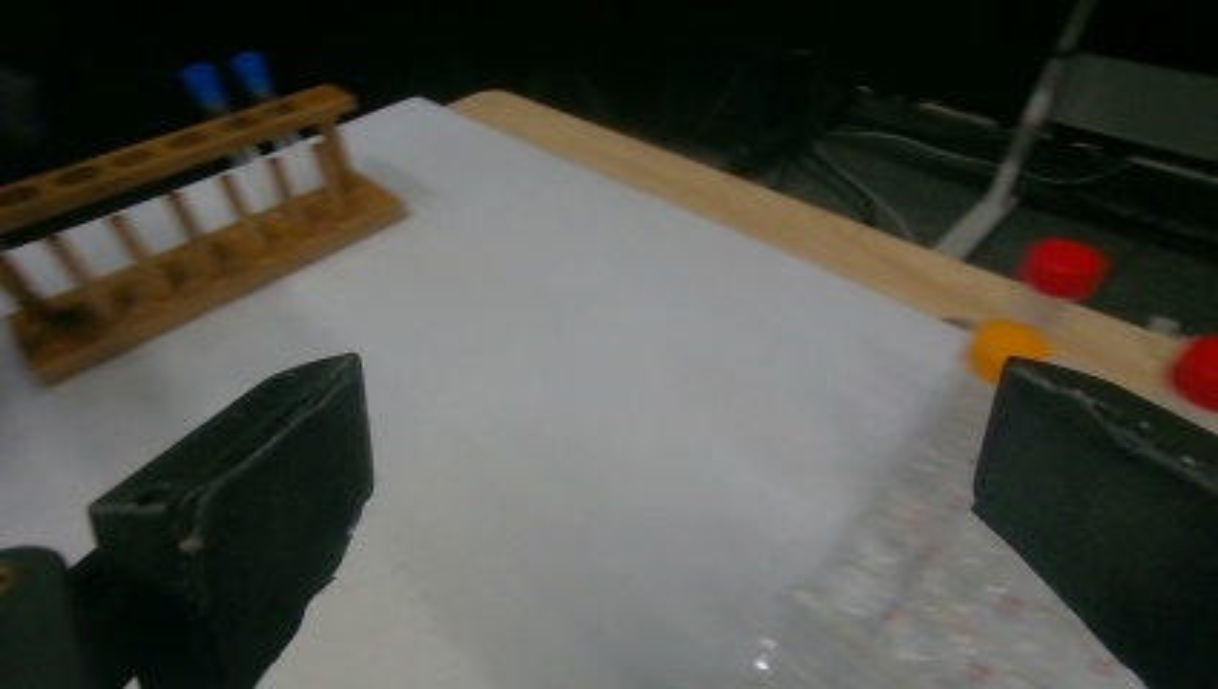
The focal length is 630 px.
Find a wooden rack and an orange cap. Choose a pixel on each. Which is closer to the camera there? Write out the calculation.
Wooden rack: at (78, 325), depth ≈ 36.8 cm
Orange cap: at (1003, 337), depth ≈ 18.7 cm
Compare the depths: 18.7 < 36.8
Closer to the camera: orange cap
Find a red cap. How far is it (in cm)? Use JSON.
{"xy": [1064, 265], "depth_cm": 20.6}
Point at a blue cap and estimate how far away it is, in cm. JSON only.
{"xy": [248, 64], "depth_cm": 38.6}
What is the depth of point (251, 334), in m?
0.38
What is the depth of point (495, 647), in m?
0.24
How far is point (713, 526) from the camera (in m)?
0.28
